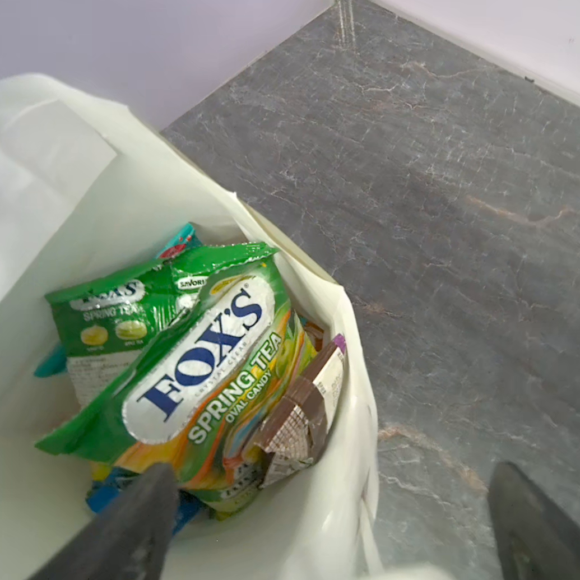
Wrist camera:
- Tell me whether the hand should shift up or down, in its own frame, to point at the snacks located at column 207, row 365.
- It's down.
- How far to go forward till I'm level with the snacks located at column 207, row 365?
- Close to 9.5 cm.
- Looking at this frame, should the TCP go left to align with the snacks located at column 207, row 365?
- yes
